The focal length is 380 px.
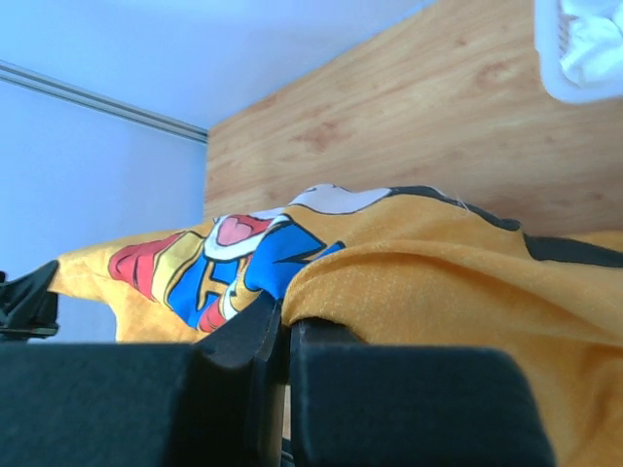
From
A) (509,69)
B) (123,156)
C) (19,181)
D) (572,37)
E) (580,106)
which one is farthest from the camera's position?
(123,156)

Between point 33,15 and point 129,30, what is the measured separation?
15.0cm

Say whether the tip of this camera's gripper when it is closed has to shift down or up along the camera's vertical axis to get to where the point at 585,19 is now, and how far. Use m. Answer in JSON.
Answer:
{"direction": "up", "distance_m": 0.221}

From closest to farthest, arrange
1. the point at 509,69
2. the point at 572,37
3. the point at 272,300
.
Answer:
the point at 272,300 < the point at 572,37 < the point at 509,69

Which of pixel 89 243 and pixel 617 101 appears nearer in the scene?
pixel 617 101

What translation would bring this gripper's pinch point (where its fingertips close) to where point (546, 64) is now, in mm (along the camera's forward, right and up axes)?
(207, 233, 178)

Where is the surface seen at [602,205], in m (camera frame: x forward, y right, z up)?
(0.395, 0.309, 0.027)

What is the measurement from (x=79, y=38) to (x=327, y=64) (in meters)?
0.459

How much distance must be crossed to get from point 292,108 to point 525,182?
0.493 meters

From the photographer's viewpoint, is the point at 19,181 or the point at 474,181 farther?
the point at 19,181

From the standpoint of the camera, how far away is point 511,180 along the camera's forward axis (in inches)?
18.21

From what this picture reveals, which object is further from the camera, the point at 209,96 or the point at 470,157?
the point at 209,96

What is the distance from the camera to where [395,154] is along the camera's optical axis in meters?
0.592

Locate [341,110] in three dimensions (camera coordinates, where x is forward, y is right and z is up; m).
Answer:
(0.690, 0.059, 0.220)

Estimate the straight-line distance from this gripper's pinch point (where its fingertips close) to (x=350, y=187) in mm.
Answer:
514

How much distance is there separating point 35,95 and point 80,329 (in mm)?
519

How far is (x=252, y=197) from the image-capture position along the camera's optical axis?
2.808 feet

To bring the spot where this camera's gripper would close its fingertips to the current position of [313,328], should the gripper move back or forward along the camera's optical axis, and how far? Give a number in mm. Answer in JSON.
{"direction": "back", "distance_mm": 60}

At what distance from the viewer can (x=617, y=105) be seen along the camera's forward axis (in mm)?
395

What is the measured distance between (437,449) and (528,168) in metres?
0.500

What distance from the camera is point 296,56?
2.382 feet

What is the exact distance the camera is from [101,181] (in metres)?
0.890

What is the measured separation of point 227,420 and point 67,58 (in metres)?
0.923

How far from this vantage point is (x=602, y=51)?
0.343 meters

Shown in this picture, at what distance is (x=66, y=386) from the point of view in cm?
3.2

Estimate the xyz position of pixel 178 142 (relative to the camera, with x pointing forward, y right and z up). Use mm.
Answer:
(1036, -357, 243)

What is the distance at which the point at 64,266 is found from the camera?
1.465 ft
